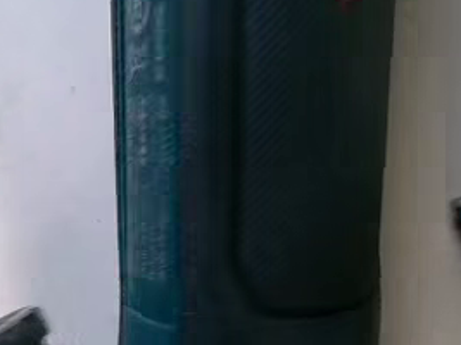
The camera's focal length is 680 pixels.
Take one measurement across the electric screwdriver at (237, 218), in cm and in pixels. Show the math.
Physical span ≈ 3.5 cm
Endpoints: (119, 218), (378, 218)
Span in the image = 378 - 119 = 259 px
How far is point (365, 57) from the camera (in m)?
0.08
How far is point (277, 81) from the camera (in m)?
0.08
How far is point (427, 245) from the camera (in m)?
0.11
